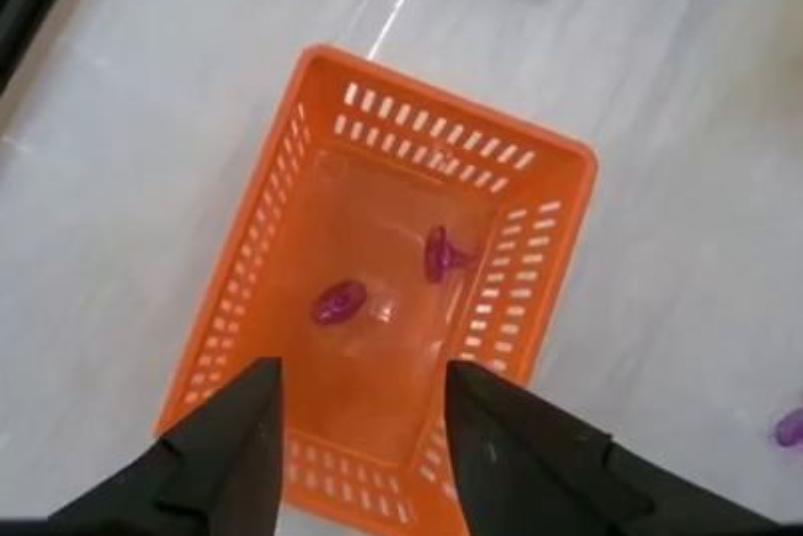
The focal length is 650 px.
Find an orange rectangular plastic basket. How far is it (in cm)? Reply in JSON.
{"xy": [393, 299], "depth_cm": 27.6}
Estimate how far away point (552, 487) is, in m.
0.069
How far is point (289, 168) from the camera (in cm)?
25.5
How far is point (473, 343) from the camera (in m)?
0.260
